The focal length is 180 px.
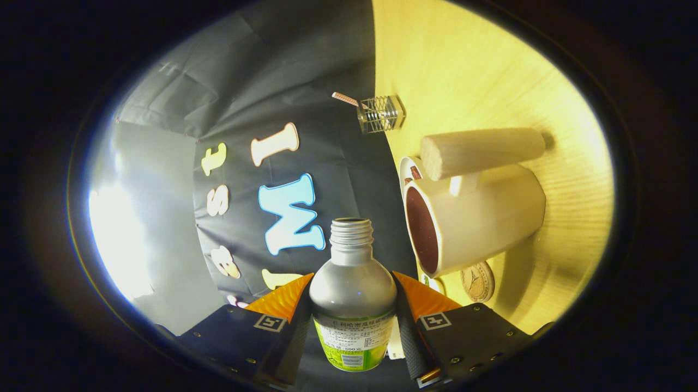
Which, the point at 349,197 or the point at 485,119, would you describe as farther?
the point at 349,197

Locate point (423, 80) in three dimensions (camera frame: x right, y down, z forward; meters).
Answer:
(0.101, -0.209, 0.190)

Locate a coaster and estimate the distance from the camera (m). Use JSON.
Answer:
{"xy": [478, 281], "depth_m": 0.166}

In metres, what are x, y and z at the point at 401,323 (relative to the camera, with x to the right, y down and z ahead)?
(0.029, 0.086, 0.083)

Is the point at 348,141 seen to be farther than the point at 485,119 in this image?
Yes

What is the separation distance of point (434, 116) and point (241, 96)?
1029 millimetres

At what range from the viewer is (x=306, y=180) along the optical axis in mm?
694

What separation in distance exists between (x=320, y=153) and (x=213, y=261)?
38.88 inches

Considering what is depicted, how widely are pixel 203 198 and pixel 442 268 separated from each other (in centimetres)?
124.8

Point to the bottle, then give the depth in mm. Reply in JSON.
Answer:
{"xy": [352, 296], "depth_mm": 92}

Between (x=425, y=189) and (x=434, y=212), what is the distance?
1.8cm

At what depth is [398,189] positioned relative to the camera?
629 mm

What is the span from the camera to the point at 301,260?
682 millimetres

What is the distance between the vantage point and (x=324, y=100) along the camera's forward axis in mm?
706

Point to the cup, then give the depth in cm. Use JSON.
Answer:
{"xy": [473, 218], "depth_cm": 8.4}

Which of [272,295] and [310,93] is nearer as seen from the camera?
[272,295]

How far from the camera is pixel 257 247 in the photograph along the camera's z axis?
726mm

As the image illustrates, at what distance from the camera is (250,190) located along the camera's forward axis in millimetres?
748

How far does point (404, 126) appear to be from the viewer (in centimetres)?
36.4

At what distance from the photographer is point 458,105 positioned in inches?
5.76
